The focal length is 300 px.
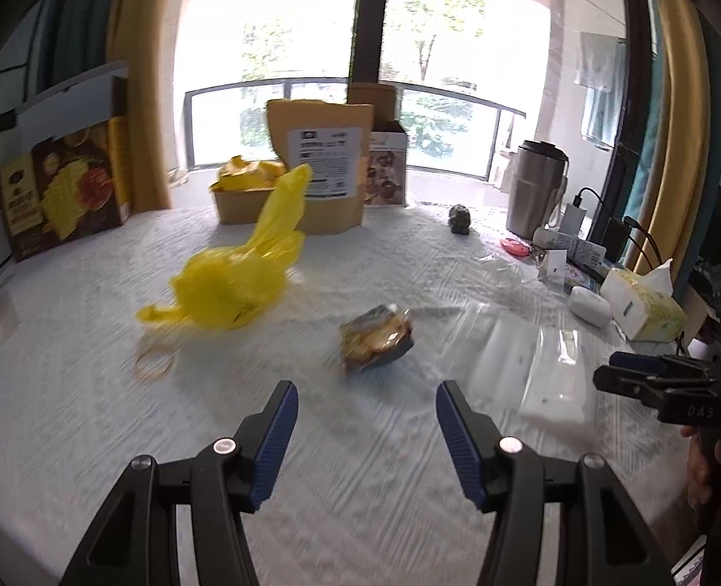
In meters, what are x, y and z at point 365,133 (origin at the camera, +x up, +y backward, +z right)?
(0.213, -0.361, 0.006)

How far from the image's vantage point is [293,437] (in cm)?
16.5

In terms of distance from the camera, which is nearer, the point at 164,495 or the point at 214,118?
the point at 164,495

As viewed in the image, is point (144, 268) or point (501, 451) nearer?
point (501, 451)

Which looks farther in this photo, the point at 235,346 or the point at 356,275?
the point at 356,275

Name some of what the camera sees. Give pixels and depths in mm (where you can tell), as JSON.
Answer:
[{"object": "table", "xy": [370, 513], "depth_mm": 128}, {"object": "crumpled snack wrapper", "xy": [376, 335], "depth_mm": 212}, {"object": "steel flask", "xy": [536, 196], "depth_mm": 407}, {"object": "kraft pouch", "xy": [320, 167], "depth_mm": 361}, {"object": "crumpled yellow plastic bag", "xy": [240, 274], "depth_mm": 207}, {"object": "rubber band", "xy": [154, 363]}]

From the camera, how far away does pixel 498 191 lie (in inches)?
78.35

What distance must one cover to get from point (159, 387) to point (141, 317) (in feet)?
0.244

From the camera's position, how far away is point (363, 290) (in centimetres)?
29.8

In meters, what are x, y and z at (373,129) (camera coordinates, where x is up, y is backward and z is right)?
(0.259, -0.424, 0.019)

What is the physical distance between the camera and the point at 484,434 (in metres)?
0.079

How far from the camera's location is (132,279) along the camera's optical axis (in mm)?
294

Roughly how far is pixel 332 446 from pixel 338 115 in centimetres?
36.4

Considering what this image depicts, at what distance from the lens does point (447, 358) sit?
0.740 ft

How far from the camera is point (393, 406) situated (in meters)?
0.188

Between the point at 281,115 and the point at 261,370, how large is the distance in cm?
29.8

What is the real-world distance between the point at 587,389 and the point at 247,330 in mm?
299

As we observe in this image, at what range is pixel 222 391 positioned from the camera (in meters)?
0.188
